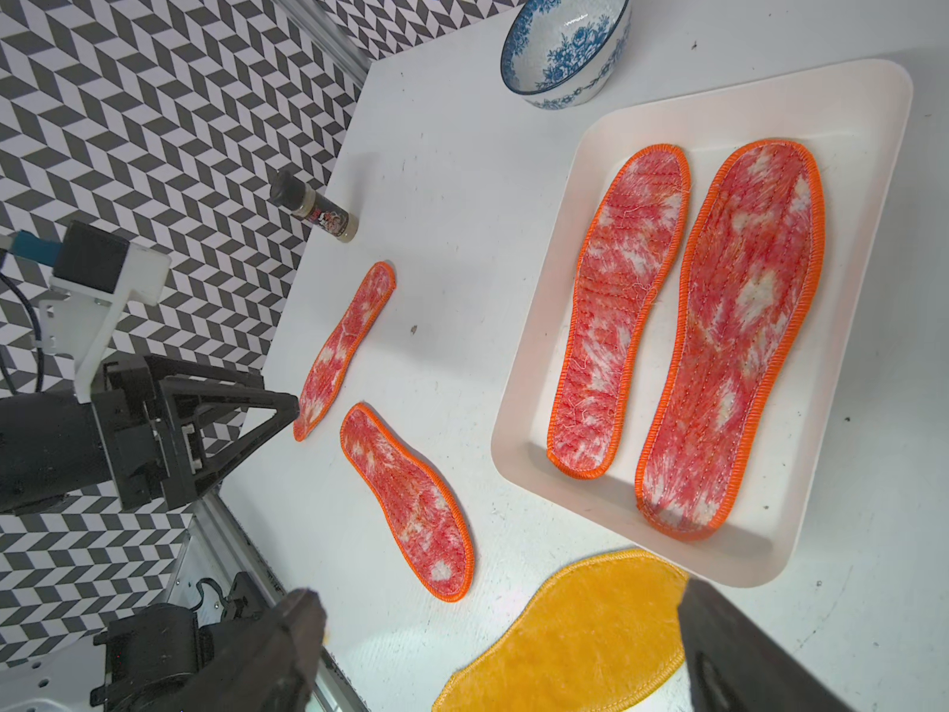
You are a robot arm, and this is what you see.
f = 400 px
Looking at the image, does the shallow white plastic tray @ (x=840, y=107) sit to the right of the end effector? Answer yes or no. Yes
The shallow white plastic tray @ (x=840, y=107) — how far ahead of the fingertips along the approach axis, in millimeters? Roughly 214 mm
